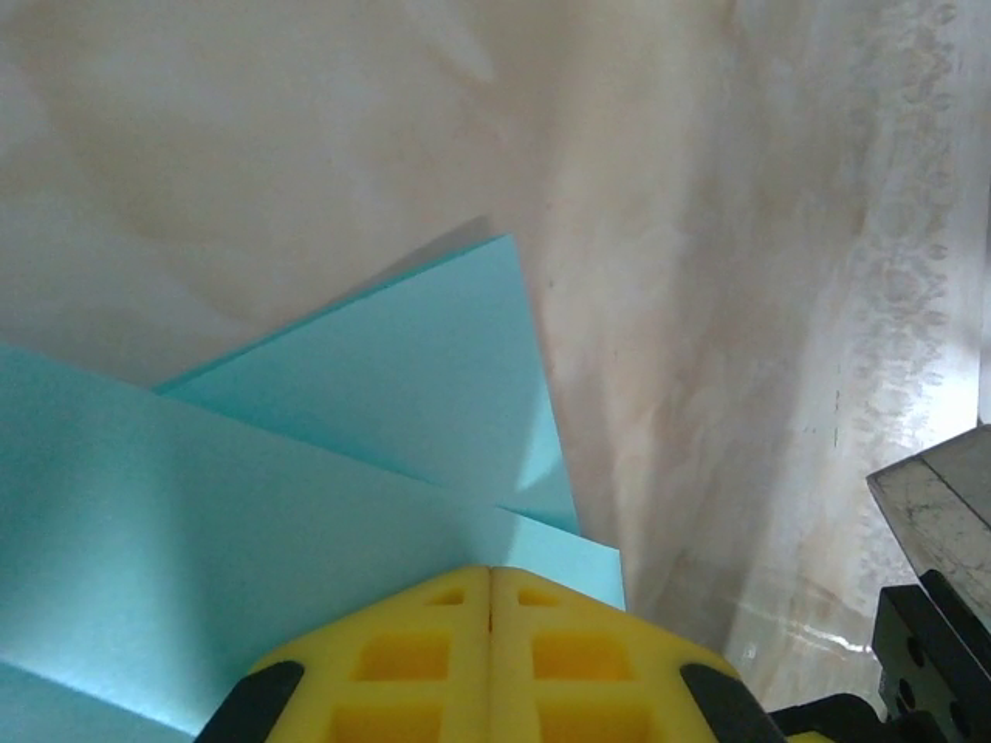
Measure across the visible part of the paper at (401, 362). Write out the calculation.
True size ~ 2.8 cm
Endpoints: (368, 461), (436, 264)
Size in the image = sqrt((436 - 368)**2 + (461 - 264)**2) = 208 px
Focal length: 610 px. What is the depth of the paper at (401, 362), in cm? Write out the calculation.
Depth = focal length * true size / size in the image = 610 * 2.8 / 208 = 8.2 cm
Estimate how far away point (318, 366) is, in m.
0.07
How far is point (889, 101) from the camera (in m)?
0.23
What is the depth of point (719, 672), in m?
0.06
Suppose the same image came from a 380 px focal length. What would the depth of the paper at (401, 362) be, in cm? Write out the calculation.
Depth = focal length * true size / size in the image = 380 * 2.8 / 208 = 5.1 cm
